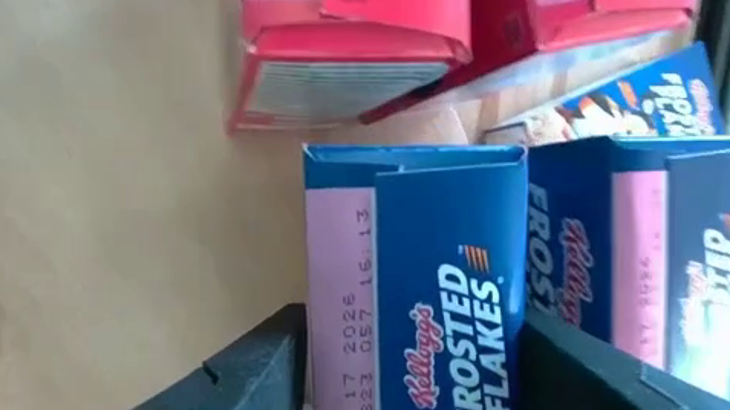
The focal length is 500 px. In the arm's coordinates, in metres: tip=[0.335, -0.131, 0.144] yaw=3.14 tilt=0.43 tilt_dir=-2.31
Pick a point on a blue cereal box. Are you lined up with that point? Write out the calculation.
Blue cereal box: at (642, 214)
Going straight down, the gripper lands at: (415, 324)
Error right in the picture ≈ 0.047 m
Error up in the picture ≈ 0.024 m
Picture right, in the arm's axes = (cos(yaw), sin(yaw)) = (cos(3.14), sin(3.14)) = (-1.000, 0.002)
Picture up, in the arm's axes = (-sin(yaw), cos(yaw)) = (-0.002, -1.000)
Move = error right * picture right + error up * picture up = 0.047 * (-1.000, 0.002) + 0.024 * (-0.002, -1.000) = (-0.047, -0.024) m
Target = tip + move = (0.335, -0.131) + (-0.047, -0.024) = (0.288, -0.155) m
Length of the move = sqrt((-0.047)^2 + (-0.024)^2) = 0.053 m
Lined up (within 0.02 m)? 0.053 >= 0.02, so no
